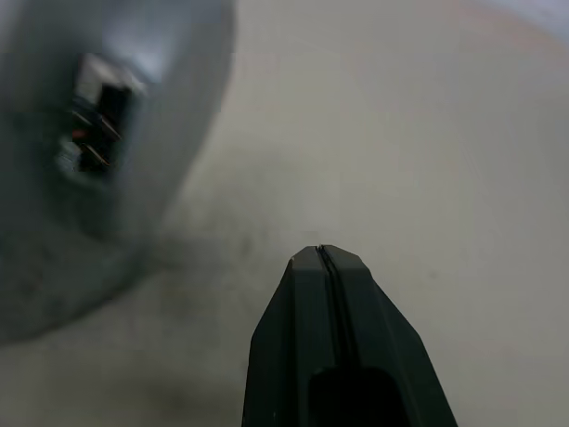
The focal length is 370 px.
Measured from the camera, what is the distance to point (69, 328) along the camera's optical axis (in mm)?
108

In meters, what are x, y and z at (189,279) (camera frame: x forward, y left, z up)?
(0.130, 0.034, -0.024)

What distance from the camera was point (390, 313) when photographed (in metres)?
0.07

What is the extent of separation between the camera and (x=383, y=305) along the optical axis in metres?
0.07

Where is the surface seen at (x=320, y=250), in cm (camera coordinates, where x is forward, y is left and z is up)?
(9.2, -0.9, -0.9)

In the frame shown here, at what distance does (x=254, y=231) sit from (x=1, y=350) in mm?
91

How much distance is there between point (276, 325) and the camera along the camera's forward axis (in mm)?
68

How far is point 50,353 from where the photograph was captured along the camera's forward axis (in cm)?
10.2

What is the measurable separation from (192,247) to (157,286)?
2.1 centimetres

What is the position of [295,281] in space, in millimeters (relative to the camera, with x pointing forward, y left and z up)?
(72, -2, -14)

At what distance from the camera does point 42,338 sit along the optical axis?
0.10 meters

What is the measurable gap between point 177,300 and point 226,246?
30 millimetres

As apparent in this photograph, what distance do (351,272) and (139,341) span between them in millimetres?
73

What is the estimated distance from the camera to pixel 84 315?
0.368ft

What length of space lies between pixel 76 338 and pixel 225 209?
7.1 centimetres

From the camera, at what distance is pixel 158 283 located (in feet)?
0.41

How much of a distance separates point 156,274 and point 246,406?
8.1 cm

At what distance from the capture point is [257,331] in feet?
0.22
